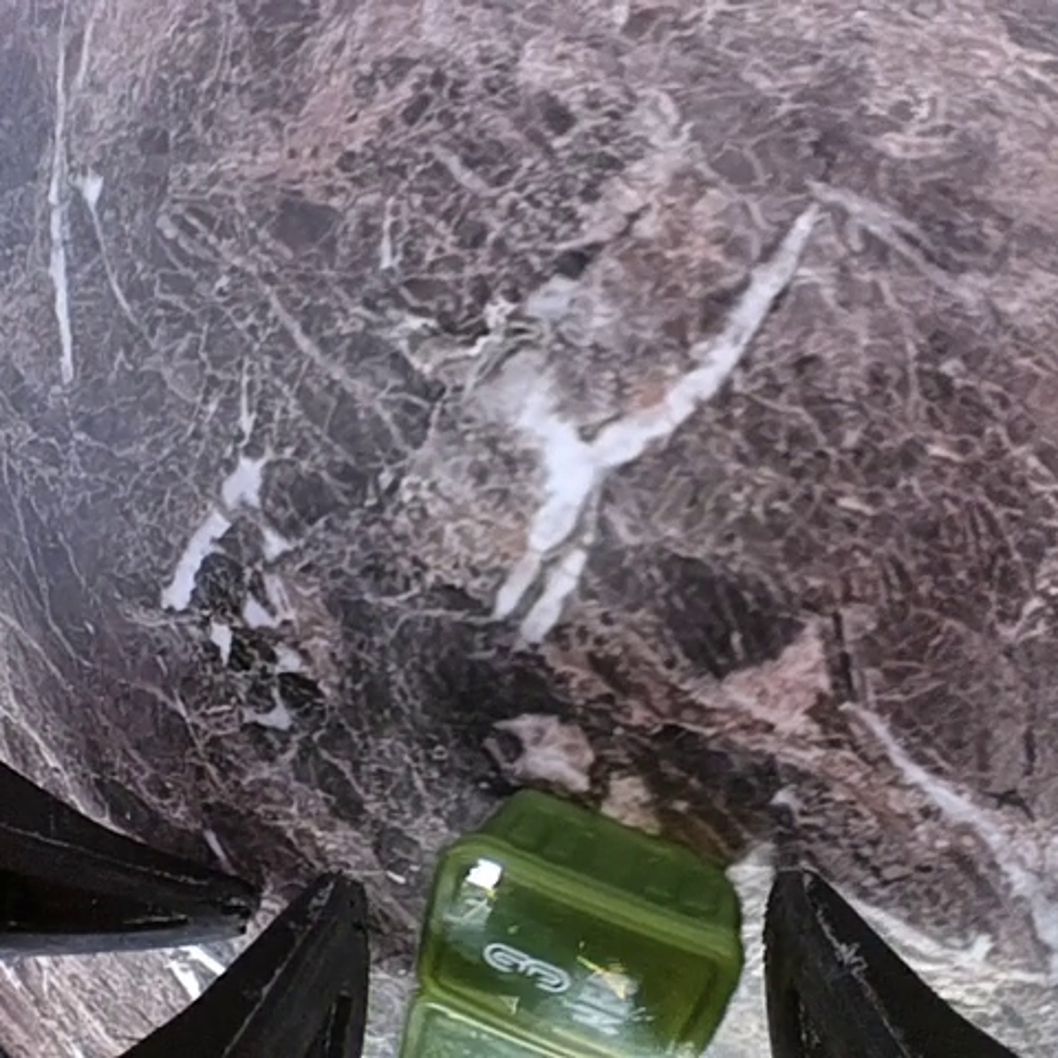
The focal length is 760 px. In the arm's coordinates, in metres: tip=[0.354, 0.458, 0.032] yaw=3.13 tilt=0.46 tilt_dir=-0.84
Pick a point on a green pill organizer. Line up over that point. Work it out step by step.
Green pill organizer: pixel (580, 935)
Going straight down, the gripper lands at: (566, 914)
Offset right in the image: about 0.005 m
Offset up in the image: about 0.005 m (as if seen from straight overhead; perspective puts the point's pixel below the landing spot)
Image right, in the arm's axes = (cos(yaw), sin(yaw)) = (cos(3.13), sin(3.13)) = (-1.000, 0.012)
Image up, in the arm's axes = (-sin(yaw), cos(yaw)) = (-0.012, -1.000)
Move = offset right * image right + offset up * image up = 0.005 * (-1.000, 0.012) + 0.005 * (-0.012, -1.000) = (-0.005, -0.005) m
Goal = tip + move = (0.354, 0.458) + (-0.005, -0.005) = (0.349, 0.453) m
Distance to move = sqrt((-0.005)^2 + (-0.005)^2) = 0.007 m
Lined up before moving (within 0.02 m)? 0.007 < 0.02, so yes
